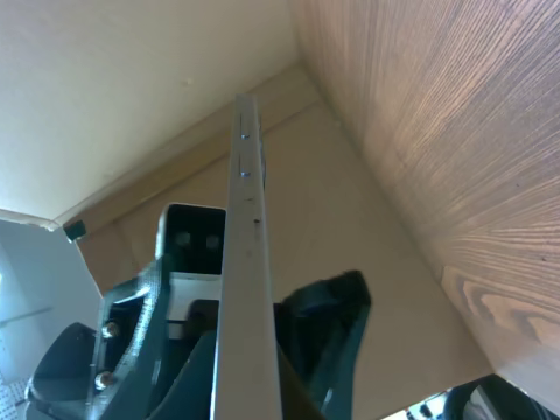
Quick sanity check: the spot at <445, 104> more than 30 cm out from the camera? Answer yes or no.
Yes.
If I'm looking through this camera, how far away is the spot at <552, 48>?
About 23.0 cm.
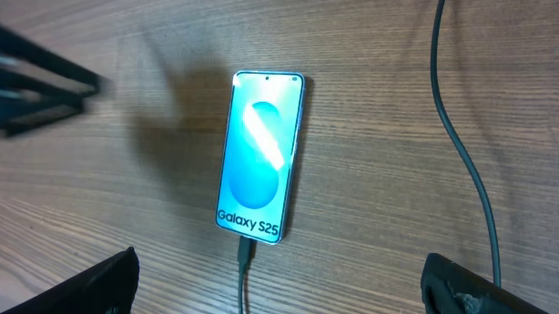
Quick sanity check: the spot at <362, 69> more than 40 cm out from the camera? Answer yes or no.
No.
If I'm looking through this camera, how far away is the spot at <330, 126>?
About 24.2 cm.
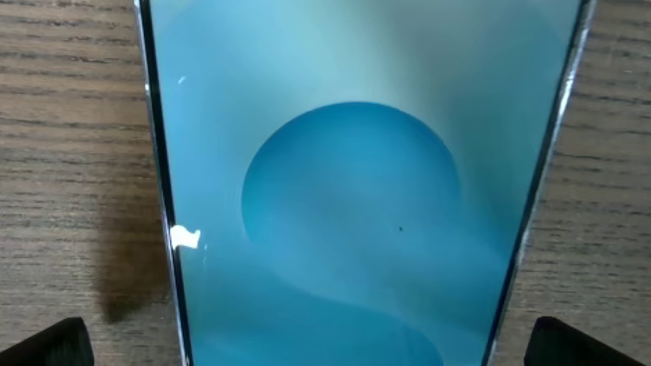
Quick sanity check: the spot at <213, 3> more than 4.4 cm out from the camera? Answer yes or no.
Yes.
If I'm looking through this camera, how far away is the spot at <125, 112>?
About 8.4 cm.
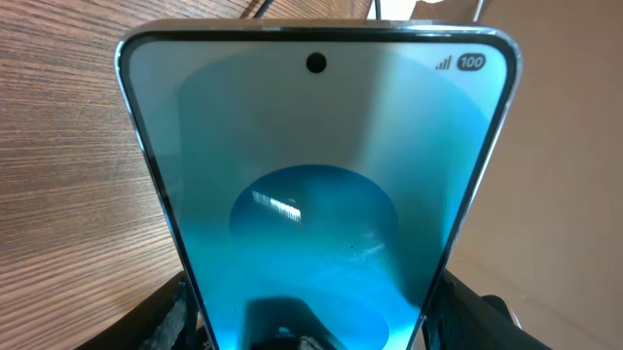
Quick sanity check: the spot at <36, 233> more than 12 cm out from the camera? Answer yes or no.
Yes.
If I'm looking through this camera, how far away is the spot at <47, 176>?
About 15.5 cm.
